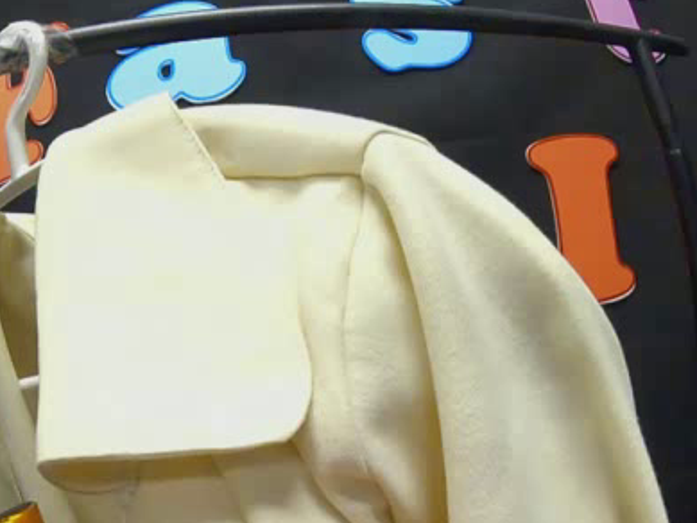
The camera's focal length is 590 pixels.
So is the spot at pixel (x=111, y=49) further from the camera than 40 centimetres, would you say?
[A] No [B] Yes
[A]
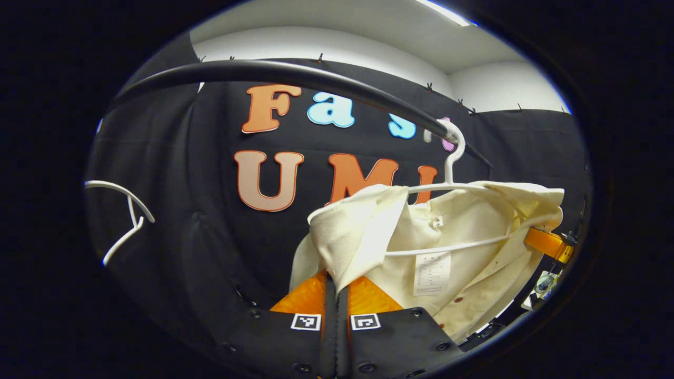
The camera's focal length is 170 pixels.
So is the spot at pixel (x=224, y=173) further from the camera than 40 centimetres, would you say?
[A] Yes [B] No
[A]
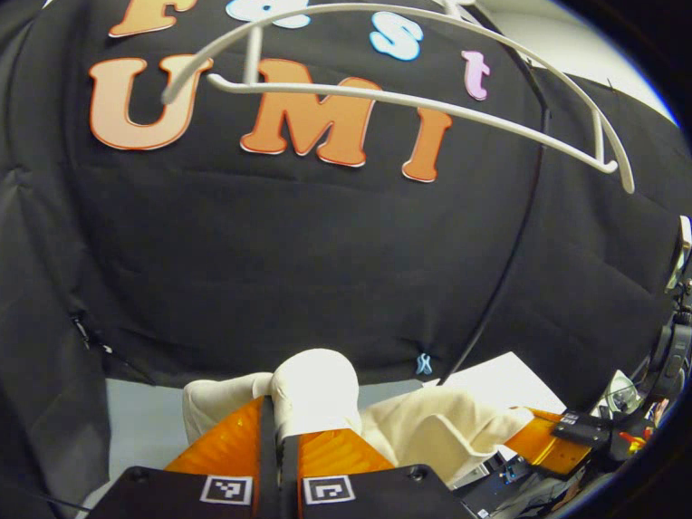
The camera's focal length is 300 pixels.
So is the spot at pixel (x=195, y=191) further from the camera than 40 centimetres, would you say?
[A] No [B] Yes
[B]
